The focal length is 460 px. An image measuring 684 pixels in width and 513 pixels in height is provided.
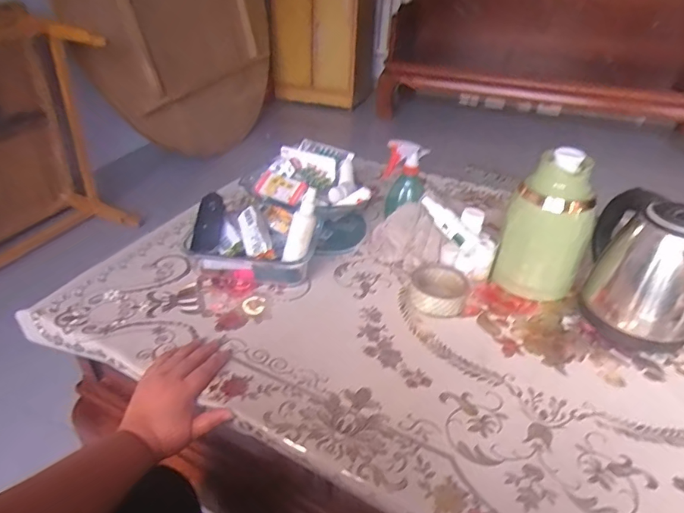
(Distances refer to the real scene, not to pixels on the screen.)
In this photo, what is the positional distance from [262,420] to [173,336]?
0.20 meters

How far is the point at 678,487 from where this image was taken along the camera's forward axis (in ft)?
1.63

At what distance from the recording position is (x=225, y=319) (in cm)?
69.2

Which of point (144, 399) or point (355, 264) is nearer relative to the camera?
point (144, 399)

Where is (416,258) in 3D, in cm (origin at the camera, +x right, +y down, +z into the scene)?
(12.5, 0.4, 76.8)

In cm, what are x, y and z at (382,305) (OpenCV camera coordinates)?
(6.4, 7.8, 72.2)

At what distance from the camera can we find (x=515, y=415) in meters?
0.56

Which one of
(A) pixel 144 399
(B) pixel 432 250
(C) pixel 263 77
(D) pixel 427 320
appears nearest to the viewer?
(A) pixel 144 399

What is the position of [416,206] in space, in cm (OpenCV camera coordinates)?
(13.5, -9.1, 82.9)

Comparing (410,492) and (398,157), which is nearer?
(410,492)

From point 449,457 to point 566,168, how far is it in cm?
44.0

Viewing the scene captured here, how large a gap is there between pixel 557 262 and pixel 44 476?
71.2 centimetres

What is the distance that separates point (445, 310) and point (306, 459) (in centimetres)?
31.0

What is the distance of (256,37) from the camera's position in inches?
98.77

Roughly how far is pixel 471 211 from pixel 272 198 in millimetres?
355

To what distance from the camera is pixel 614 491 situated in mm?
490

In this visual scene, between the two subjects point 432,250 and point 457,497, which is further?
point 432,250

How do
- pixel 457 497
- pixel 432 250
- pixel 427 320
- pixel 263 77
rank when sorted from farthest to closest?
1. pixel 263 77
2. pixel 432 250
3. pixel 427 320
4. pixel 457 497

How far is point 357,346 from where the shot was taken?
0.65 metres

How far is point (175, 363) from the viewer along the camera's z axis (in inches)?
23.22

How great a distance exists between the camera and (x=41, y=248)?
1.64 meters

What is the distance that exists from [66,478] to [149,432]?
97 millimetres

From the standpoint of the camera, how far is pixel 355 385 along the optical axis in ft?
1.95
